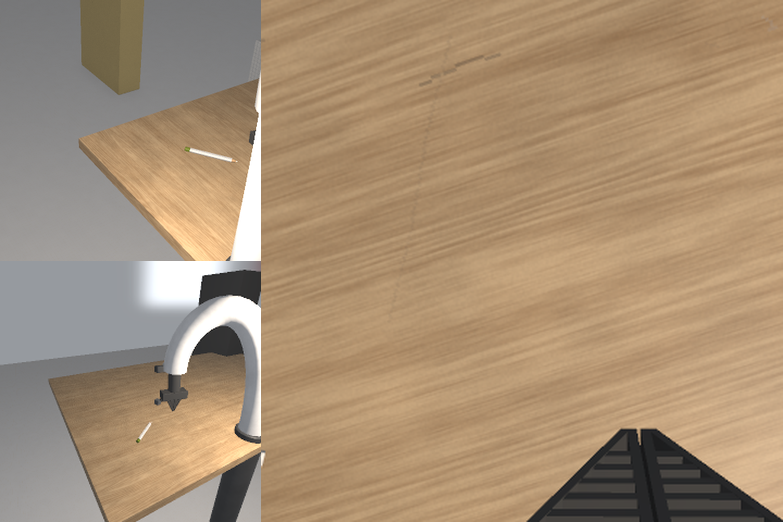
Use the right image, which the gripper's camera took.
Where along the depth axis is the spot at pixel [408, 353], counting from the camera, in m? 0.167m
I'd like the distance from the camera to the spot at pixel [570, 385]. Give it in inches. 6.6in
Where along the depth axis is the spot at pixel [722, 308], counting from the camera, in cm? 16.2cm
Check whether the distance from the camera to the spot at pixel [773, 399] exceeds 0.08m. Yes
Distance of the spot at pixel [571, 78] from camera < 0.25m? Yes
